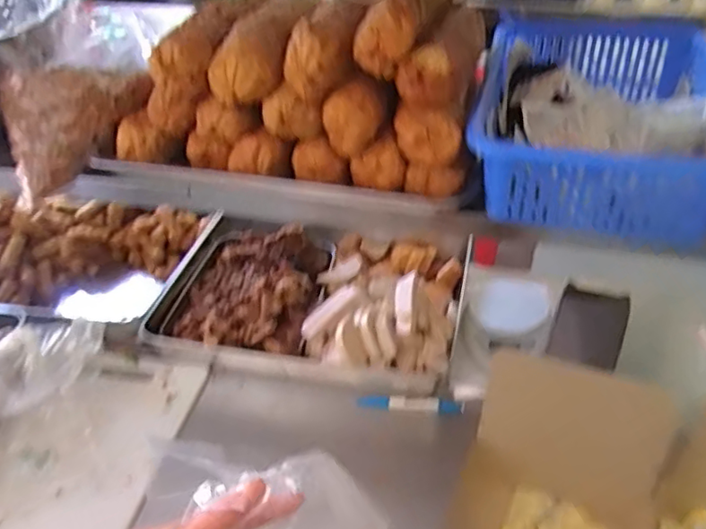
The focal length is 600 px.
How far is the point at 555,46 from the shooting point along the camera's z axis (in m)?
0.692

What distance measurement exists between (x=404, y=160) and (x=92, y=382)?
1.694ft

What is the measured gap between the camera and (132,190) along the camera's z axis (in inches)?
24.76

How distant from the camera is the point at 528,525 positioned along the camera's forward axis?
587 millimetres

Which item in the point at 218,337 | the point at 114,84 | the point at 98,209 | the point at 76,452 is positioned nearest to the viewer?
the point at 114,84

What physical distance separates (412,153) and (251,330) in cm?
35.6

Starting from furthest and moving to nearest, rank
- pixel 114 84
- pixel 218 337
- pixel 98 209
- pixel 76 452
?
pixel 98 209 > pixel 218 337 > pixel 76 452 > pixel 114 84

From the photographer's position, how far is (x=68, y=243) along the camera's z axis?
95.8 cm

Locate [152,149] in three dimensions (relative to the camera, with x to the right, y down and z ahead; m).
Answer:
(-0.194, -0.111, 0.605)

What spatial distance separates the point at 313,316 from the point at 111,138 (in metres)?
0.309

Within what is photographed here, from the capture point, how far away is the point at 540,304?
77.9 centimetres

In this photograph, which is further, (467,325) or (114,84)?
(467,325)

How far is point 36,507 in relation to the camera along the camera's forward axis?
2.181 ft

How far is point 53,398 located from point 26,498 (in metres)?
0.110

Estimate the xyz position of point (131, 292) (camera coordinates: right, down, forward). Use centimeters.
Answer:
(-35.7, 4.8, 99.5)

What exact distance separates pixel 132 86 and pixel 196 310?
30.9 cm

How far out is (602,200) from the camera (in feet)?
1.619

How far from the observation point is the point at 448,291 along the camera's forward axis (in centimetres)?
86.5

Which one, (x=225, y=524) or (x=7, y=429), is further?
(x=7, y=429)

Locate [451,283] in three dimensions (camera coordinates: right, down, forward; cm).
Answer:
(14.7, 2.9, 87.0)

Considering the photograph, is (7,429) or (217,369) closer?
(7,429)

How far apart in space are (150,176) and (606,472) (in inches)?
21.18

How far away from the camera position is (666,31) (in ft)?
2.182
